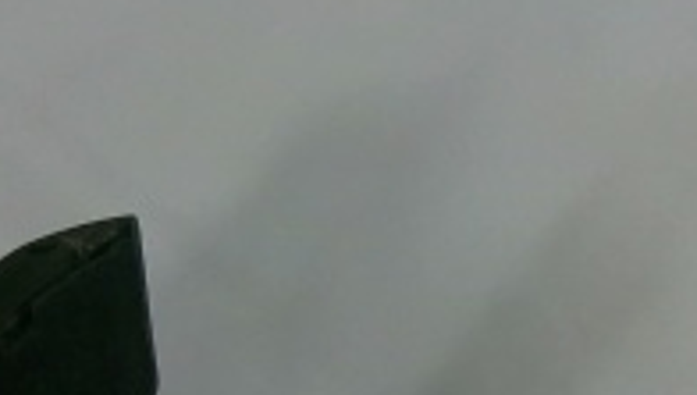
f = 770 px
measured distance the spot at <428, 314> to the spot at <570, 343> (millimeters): 43
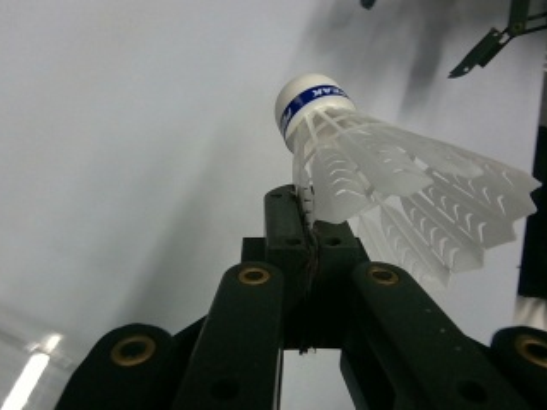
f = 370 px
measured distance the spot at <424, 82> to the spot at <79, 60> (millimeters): 287
